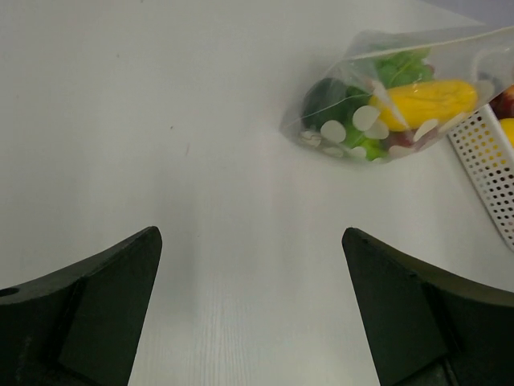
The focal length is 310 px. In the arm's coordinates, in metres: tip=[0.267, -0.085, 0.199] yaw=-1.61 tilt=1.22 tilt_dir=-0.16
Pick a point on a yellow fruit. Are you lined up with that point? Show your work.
Yellow fruit: pixel (439, 100)
Where the gripper would land if lowered vertically: (193, 271)
Offset right in the image ≈ 0.220 m
Offset up in the image ≈ 0.173 m
Image right, in the arm's axes = (cos(yaw), sin(yaw)) = (cos(-1.61), sin(-1.61)) = (-0.039, -0.999)
Image up, in the arm's axes = (-sin(yaw), cos(yaw)) = (0.999, -0.039)
Move = offset right × image right + offset up × image up = 0.220 × (-0.039, -0.999) + 0.173 × (0.999, -0.039) = (0.164, -0.227) m
New position = tip + move = (0.267, -0.085) + (0.164, -0.227) = (0.431, -0.312) m
Distance to move = √(0.164² + (-0.227)²) = 0.280 m
Lined up (within 0.02 m)? 0.280 ≥ 0.02, so no
